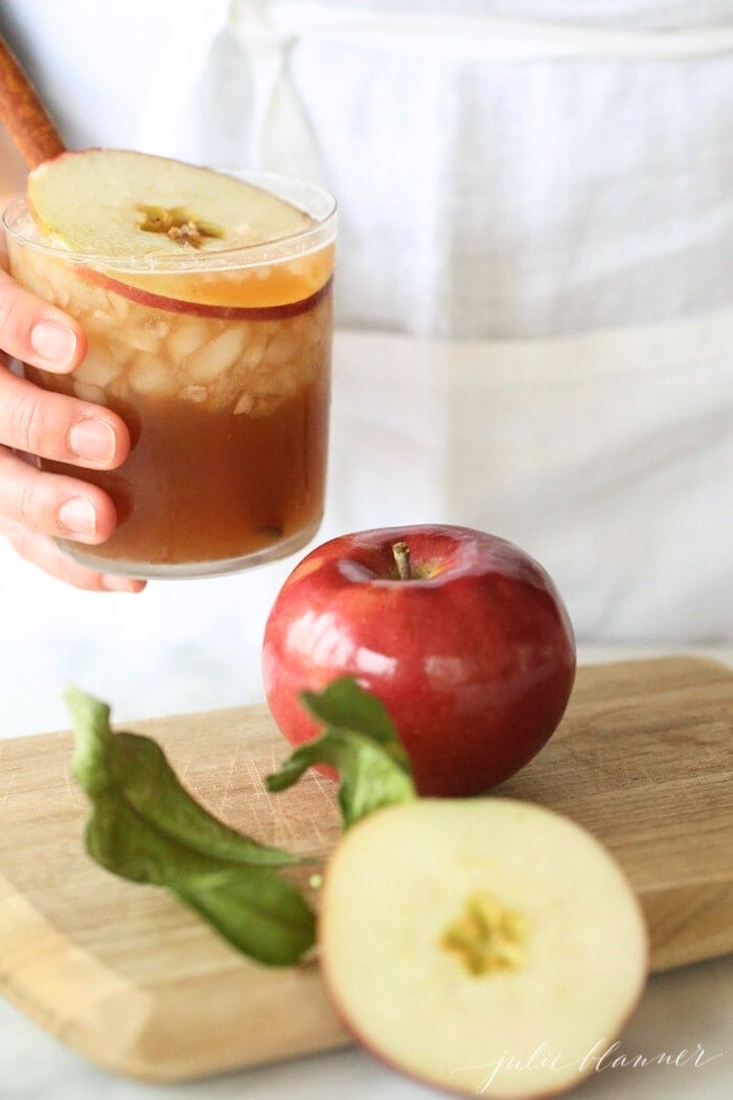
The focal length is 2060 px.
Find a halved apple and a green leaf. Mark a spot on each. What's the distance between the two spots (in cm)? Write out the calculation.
Halved apple: pixel (174, 227), depth ≈ 52.8 cm
Green leaf: pixel (182, 841), depth ≈ 46.2 cm
Offset in the image plane ≈ 14.9 cm
Depth offset = 52.8 − 46.2 = 6.6 cm
Total distance = √(offset in the image plane² + depth offset²) = √(14.9² + 6.6²) = 16.3 cm
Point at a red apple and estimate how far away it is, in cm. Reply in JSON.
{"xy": [427, 648], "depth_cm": 47.9}
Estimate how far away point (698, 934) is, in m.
0.471
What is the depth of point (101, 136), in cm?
62.4
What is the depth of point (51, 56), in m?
0.612
